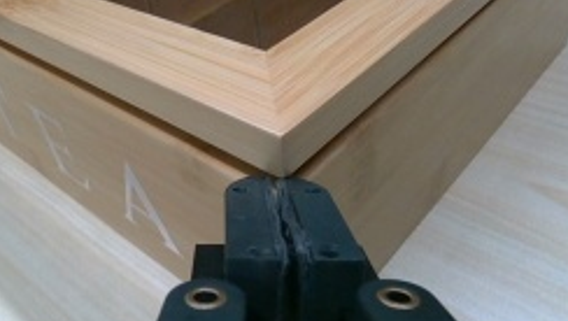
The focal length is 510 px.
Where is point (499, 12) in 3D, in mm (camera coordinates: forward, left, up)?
(174, -69, 47)

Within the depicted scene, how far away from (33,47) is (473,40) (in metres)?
0.135

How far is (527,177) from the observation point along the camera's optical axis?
215 mm

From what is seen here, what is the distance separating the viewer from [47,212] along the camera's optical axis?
0.709 feet

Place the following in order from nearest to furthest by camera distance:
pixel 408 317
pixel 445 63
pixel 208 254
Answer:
pixel 408 317, pixel 208 254, pixel 445 63

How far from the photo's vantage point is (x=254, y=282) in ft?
0.250

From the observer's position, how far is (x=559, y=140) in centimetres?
23.1

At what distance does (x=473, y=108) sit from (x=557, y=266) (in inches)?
2.44

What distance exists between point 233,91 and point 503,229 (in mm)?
142

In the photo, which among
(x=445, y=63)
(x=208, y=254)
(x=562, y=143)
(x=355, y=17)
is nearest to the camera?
(x=208, y=254)

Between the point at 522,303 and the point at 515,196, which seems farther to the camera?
the point at 515,196

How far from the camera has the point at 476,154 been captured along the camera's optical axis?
22.6 centimetres

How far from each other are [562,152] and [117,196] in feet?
0.600

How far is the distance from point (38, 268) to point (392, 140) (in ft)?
0.485

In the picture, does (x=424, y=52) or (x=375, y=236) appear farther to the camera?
(x=375, y=236)

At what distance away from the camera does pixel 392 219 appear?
0.171 meters

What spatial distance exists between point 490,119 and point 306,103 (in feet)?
0.511

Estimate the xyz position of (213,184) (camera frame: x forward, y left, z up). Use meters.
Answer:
(0.113, 0.016, -0.006)

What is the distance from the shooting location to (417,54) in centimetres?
11.6

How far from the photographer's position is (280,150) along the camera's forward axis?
3.33 inches

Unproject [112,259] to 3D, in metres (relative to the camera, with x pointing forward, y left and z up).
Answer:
(0.194, 0.069, -0.040)

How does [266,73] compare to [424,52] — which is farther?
[424,52]

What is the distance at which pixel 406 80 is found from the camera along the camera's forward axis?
0.122 meters
